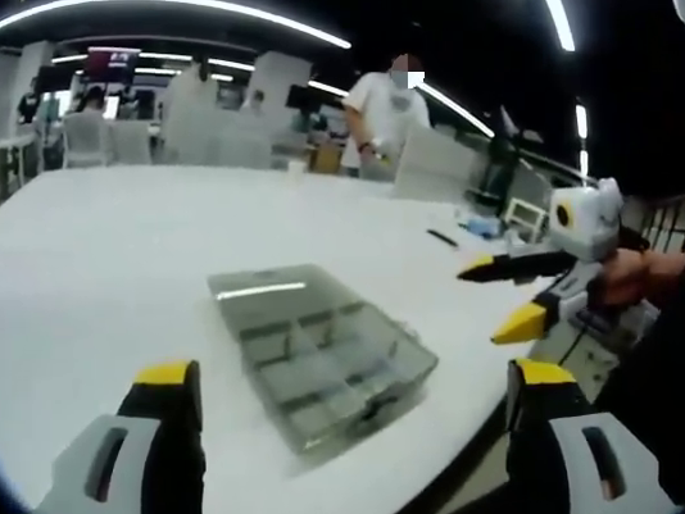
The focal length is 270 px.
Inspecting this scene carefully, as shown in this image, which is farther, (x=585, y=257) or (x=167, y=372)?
(x=585, y=257)

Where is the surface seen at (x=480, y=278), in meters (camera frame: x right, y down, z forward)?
(0.161, 0.027, 0.291)

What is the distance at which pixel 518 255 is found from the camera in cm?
26.4

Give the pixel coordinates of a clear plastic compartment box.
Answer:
[321,355]

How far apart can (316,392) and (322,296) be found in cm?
14.8

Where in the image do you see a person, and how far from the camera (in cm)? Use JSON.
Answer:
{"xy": [389, 108], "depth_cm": 138.9}

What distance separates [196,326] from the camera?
273 mm

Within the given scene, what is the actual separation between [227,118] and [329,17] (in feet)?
11.459

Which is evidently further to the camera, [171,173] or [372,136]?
[372,136]

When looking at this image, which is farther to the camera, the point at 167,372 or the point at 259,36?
the point at 259,36

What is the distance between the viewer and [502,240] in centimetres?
104.3

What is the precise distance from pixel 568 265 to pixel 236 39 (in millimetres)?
5291

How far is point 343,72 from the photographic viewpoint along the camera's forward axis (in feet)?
13.459

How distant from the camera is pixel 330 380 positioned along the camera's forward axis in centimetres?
25.8

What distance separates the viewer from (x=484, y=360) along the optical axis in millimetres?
326

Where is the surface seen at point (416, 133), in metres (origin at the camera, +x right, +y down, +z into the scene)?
(0.334, -0.560, 1.123)

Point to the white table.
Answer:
(108, 257)

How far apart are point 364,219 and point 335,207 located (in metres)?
0.110

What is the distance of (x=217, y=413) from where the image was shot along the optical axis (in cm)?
18.9

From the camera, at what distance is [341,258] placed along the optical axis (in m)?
0.520
